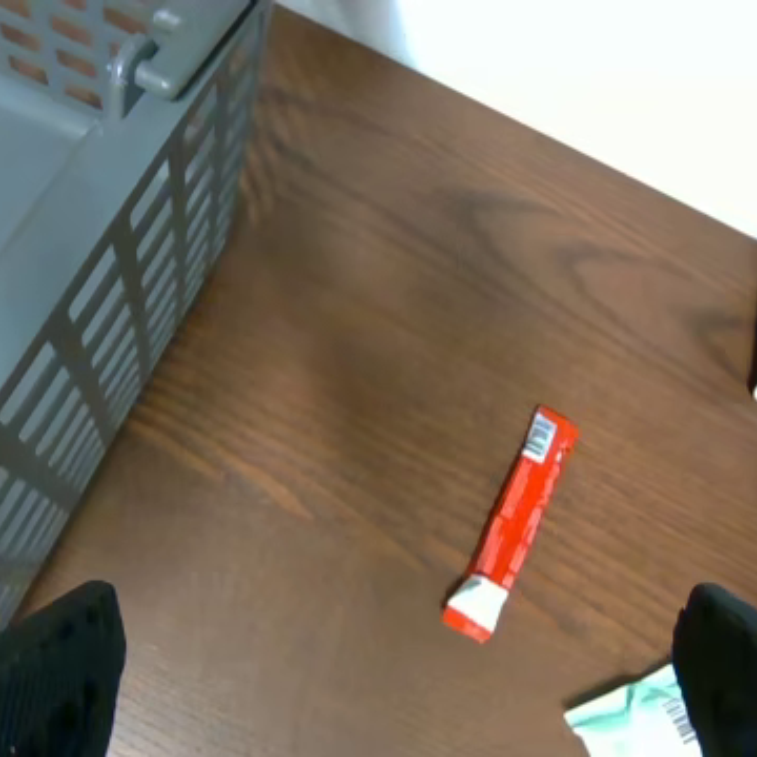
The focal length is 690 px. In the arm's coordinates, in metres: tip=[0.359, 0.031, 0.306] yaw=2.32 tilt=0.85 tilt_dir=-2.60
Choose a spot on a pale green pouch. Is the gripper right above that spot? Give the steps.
Pale green pouch: pixel (629, 724)
Spot straight below the gripper: (261, 634)
Offset right in the image ≈ 0.222 m
Offset up in the image ≈ -0.051 m
Image right, in the arm's axes = (cos(yaw), sin(yaw)) = (cos(2.32), sin(2.32)) = (-0.681, 0.732)
Image up, in the arm's axes = (-sin(yaw), cos(yaw)) = (-0.732, -0.681)
Move = offset right * image right + offset up * image up = 0.222 * (-0.681, 0.732) + (-0.051) * (-0.732, -0.681) = (-0.114, 0.197) m
Goal = tip + move = (0.359, 0.031) + (-0.114, 0.197) = (0.245, 0.228) m
Distance to move = sqrt((-0.114)^2 + 0.197^2) = 0.228 m
Lined up (within 0.02 m)? 0.228 >= 0.02, so no
